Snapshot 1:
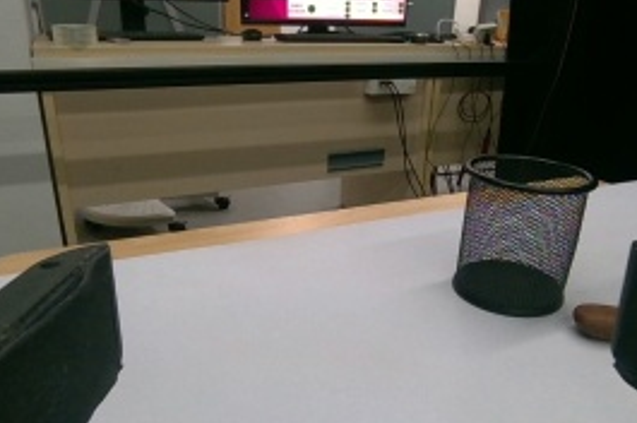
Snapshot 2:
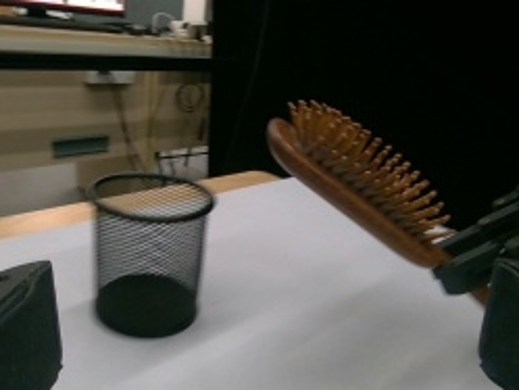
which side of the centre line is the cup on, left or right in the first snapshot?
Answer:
right
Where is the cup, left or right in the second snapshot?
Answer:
left
